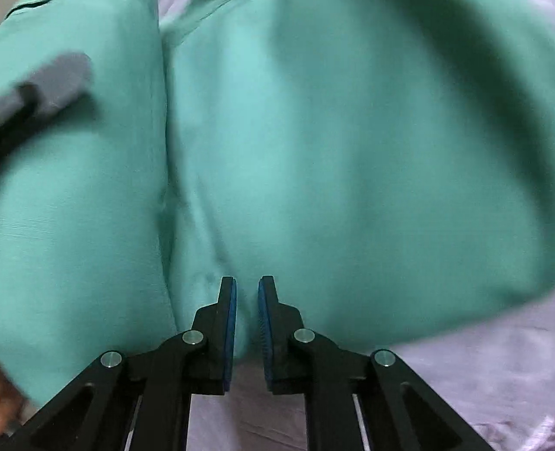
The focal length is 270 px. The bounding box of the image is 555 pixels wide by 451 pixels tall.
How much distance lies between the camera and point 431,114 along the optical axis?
0.099 m

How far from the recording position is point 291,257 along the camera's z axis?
0.448 ft

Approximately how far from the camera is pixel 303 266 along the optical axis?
13.4cm

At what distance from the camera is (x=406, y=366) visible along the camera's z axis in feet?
0.220

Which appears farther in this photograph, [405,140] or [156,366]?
[405,140]

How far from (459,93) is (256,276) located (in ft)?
0.454

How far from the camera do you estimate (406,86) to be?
0.103 m

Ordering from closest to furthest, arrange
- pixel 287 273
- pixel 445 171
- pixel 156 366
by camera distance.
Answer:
pixel 156 366 → pixel 445 171 → pixel 287 273

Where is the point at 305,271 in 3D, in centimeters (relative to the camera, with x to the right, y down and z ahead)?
(1.5, 2.3, 13.4)

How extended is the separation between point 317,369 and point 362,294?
0.061 m

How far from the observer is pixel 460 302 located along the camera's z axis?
97 mm

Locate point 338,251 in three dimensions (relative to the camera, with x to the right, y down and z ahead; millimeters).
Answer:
(30, 12, 127)

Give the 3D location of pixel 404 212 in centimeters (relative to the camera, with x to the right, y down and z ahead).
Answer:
(5.7, -0.5, 11.0)

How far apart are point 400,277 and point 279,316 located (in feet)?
0.191

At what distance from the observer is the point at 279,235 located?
13.9cm

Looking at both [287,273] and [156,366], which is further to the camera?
[287,273]

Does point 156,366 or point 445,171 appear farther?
point 445,171

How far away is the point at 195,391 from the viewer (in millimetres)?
69

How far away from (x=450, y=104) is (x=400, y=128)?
2.9 centimetres

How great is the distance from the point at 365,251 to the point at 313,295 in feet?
0.112

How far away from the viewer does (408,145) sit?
0.352ft

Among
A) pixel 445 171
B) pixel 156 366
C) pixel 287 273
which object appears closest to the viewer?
pixel 156 366
